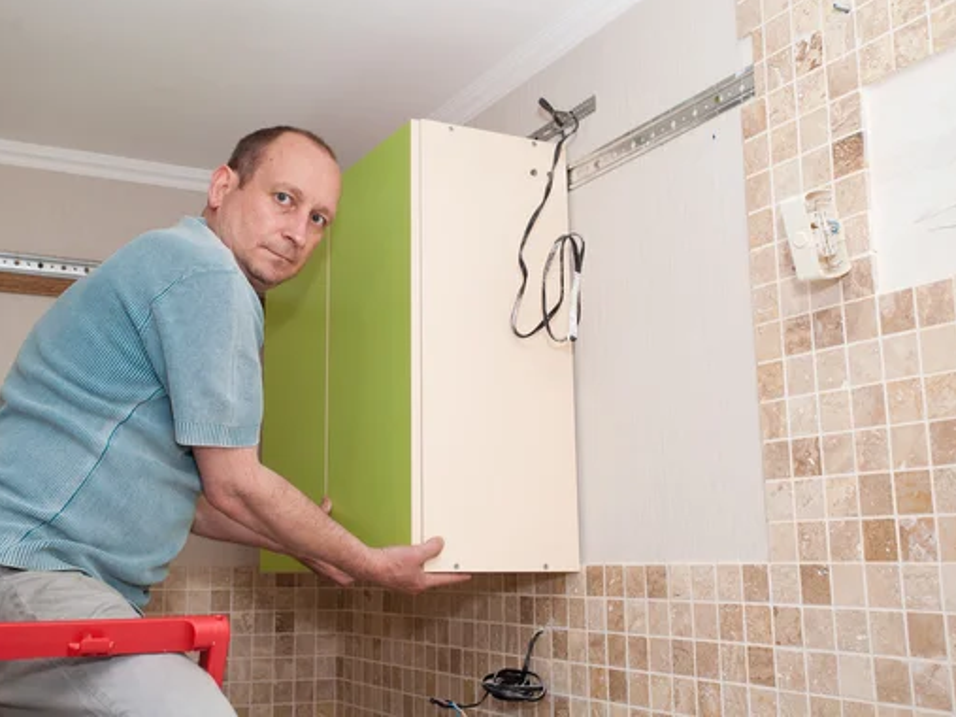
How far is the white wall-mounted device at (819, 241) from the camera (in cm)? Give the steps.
Edges: (805, 192), (827, 280)
Physical size ≈ 14.5 cm
Apparent size = √((827 - 805)² + (280 - 192)²) = 91 px
Focal length ≈ 1100 px
Distance from the camera = focal length × physical size / apparent size = 1100 × 14.5 / 91 = 175.3 cm
